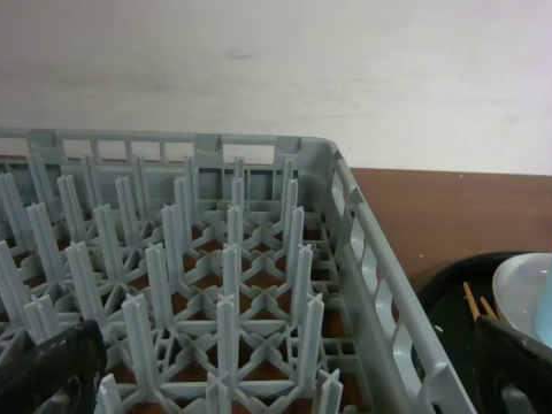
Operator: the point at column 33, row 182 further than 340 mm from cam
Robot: Yep.
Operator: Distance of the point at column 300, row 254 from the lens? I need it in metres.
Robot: Approximately 0.264 m.
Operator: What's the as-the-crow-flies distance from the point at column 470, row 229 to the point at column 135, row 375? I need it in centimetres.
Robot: Approximately 42.2 cm.
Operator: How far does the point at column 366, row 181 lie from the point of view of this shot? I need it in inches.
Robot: Approximately 23.0 in.
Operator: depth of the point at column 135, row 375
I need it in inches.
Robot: Approximately 9.5 in.
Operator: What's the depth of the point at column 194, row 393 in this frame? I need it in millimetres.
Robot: Approximately 255 mm.
